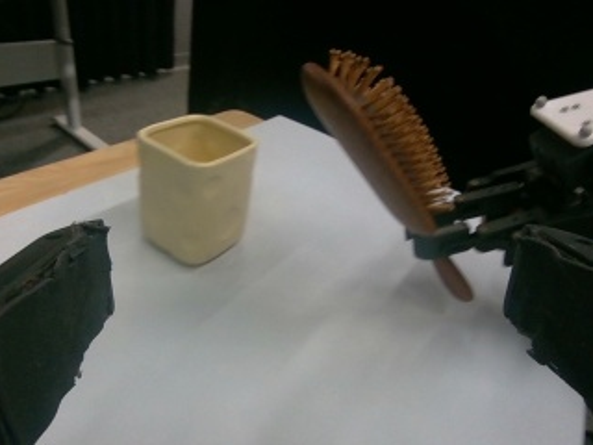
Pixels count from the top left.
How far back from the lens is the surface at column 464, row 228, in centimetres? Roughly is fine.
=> 29
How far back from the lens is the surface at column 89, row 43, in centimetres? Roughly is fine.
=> 205
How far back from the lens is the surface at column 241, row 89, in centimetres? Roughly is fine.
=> 156
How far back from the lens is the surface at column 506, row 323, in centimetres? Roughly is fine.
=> 39
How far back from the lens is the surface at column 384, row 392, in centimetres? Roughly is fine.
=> 30
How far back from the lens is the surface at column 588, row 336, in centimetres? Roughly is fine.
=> 7
